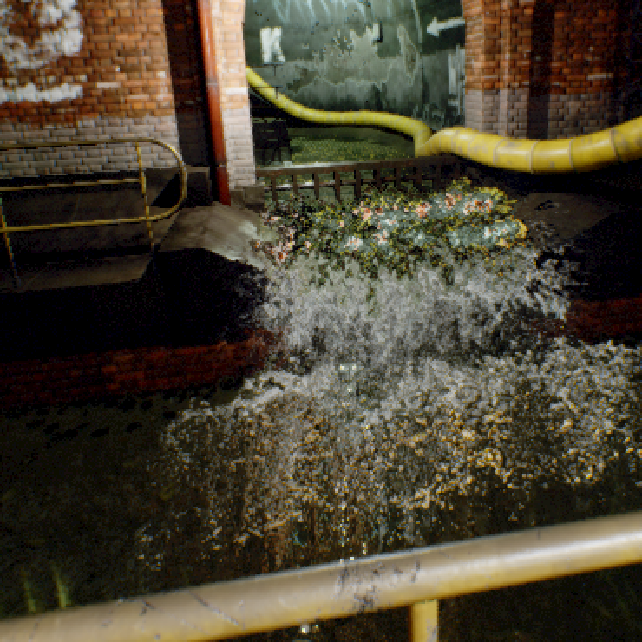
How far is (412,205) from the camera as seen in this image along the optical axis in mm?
8229

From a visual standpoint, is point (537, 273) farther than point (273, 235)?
No

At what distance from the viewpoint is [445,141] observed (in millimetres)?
7717

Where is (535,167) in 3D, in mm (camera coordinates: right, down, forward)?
(2544, -1833, 6249)

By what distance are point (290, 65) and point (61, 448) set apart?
13047mm

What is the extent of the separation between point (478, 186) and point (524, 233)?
1813mm

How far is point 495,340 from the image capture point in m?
6.24

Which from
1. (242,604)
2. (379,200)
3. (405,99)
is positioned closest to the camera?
(242,604)

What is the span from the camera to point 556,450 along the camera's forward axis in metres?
6.87

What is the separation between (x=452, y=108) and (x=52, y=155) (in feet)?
23.5

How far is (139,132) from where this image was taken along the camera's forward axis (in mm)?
6897

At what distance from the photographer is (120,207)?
22.5ft

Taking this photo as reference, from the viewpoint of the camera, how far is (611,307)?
614 cm

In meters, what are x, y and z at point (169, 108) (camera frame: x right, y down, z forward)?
(-1.93, -2.72, 6.80)

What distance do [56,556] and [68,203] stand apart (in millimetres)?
3933

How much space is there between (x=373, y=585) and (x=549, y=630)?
7807 millimetres

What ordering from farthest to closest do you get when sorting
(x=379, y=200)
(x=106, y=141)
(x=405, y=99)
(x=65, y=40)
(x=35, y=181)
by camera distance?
(x=405, y=99) > (x=379, y=200) > (x=35, y=181) > (x=65, y=40) > (x=106, y=141)

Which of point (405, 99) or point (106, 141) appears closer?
point (106, 141)

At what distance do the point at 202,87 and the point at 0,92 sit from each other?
2407mm

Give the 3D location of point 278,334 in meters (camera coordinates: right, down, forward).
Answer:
(-0.42, 0.09, 5.71)

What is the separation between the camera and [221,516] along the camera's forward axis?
6.67m

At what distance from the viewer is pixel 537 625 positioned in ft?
23.6
